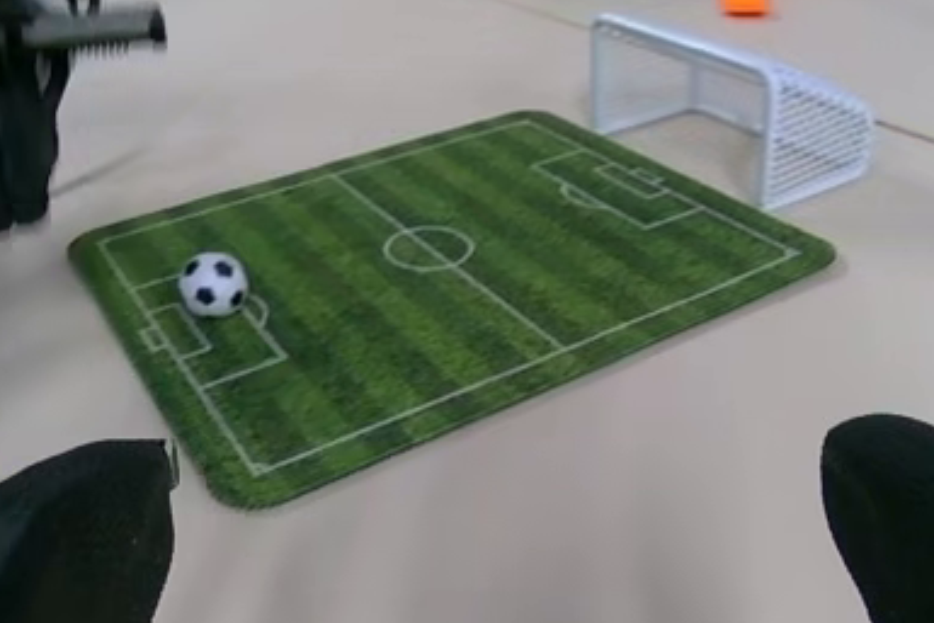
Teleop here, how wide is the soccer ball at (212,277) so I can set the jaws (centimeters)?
2.2 centimeters

